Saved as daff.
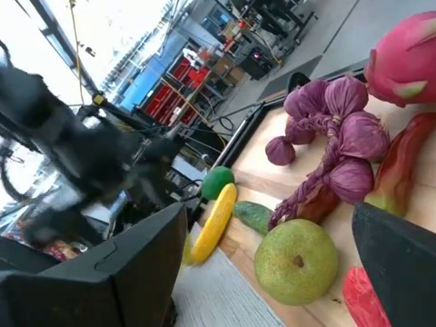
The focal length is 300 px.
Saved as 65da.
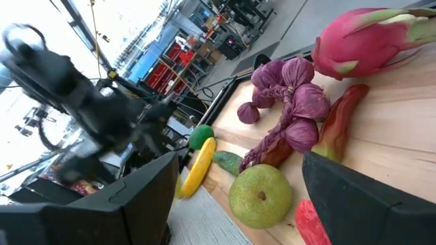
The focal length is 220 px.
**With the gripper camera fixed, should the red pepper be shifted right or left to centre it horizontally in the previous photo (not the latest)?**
left

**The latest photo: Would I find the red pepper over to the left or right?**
right

